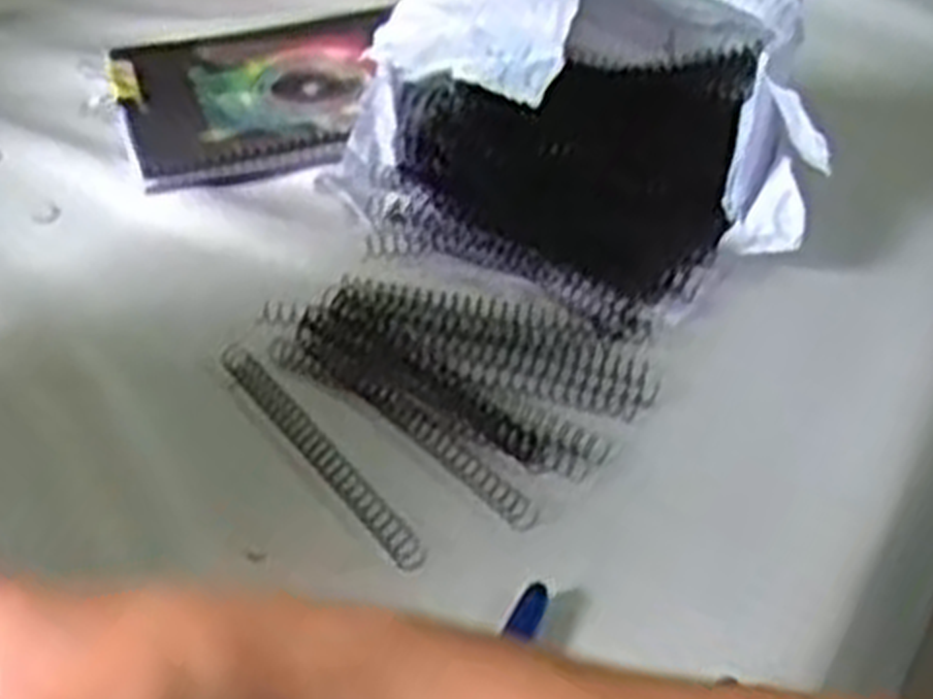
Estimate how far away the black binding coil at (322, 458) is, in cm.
59.2
